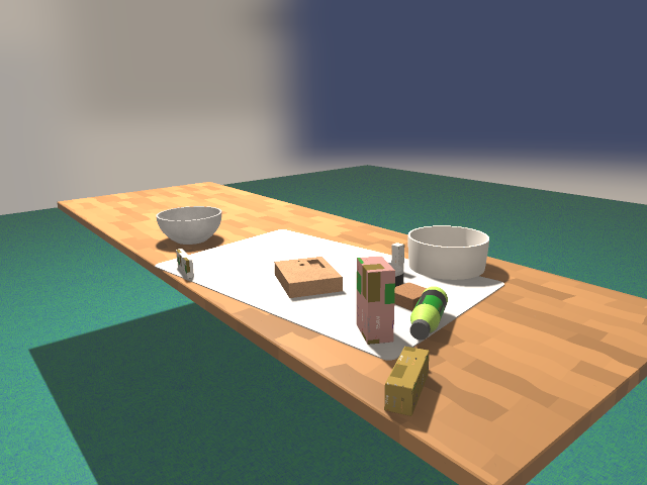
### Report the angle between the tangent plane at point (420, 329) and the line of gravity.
1°.

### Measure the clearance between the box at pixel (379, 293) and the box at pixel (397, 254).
249 millimeters.

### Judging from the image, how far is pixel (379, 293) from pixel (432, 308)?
105 millimeters.

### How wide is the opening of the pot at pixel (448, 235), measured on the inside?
169 millimeters.

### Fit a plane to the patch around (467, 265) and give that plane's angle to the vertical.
4°.

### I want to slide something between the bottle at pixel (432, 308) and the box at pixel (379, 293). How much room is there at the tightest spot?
25 millimeters.

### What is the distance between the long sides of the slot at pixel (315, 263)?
26 millimeters.

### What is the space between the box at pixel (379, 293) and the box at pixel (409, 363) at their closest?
81 millimeters.

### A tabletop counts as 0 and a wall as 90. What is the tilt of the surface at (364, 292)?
90°.

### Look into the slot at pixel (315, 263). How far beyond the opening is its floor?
9 millimeters.

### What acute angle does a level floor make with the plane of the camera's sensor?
73°.

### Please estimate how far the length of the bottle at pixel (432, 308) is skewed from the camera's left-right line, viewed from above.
68°.

